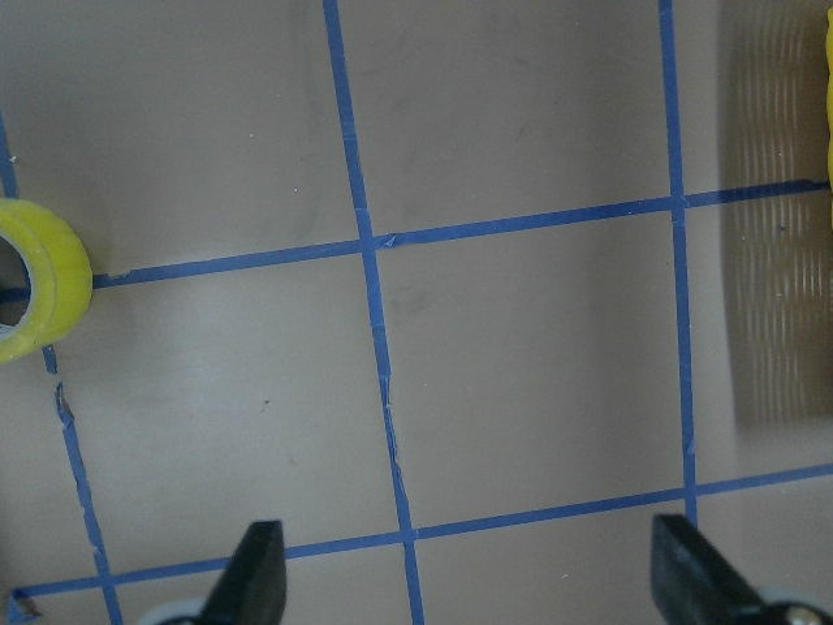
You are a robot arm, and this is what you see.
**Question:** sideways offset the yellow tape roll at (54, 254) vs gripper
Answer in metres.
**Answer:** 0.254m left

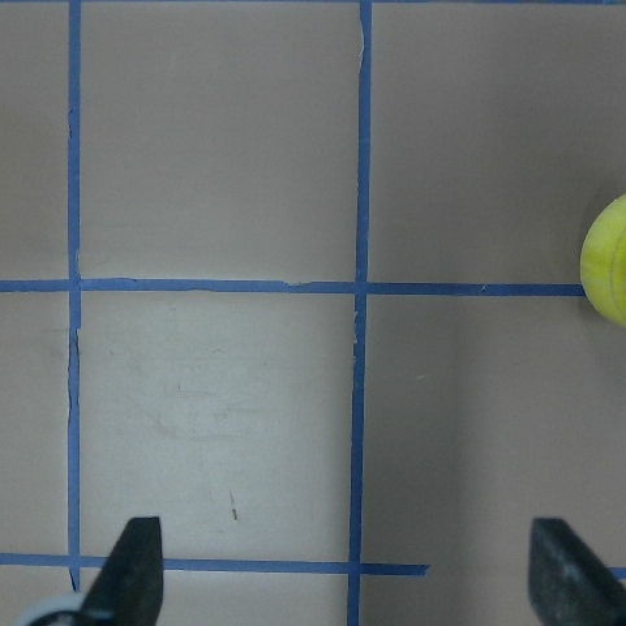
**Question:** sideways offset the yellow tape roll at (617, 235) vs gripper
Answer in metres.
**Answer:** 0.226m right

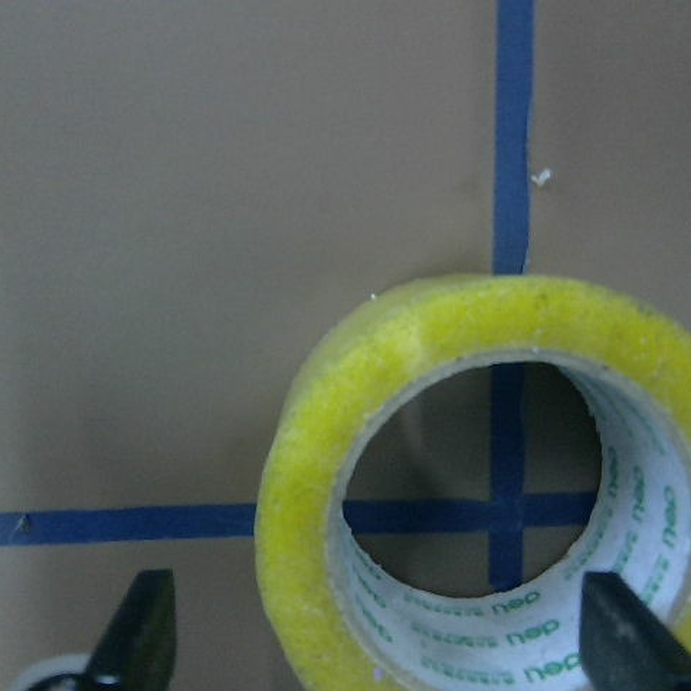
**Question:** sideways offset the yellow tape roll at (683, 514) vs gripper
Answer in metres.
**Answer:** 0.068m right

